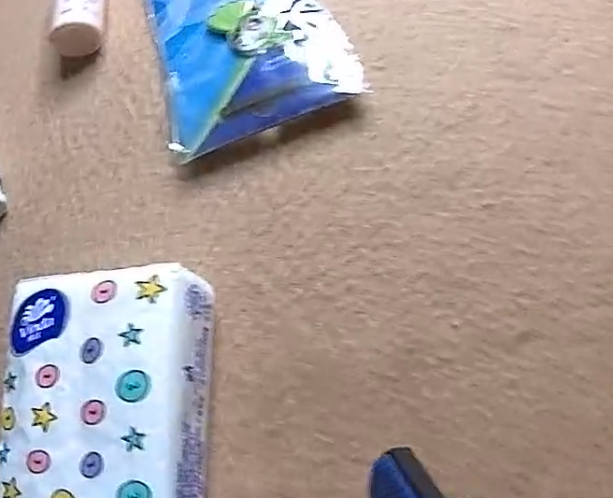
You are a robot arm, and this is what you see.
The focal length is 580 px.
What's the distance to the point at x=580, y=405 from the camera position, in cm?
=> 12.4cm
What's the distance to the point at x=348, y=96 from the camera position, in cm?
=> 16.2cm
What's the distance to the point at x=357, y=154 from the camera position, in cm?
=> 16.1cm
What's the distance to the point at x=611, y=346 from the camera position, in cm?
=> 12.7cm
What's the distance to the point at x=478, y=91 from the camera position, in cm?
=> 15.8cm
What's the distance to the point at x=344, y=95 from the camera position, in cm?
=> 16.1cm
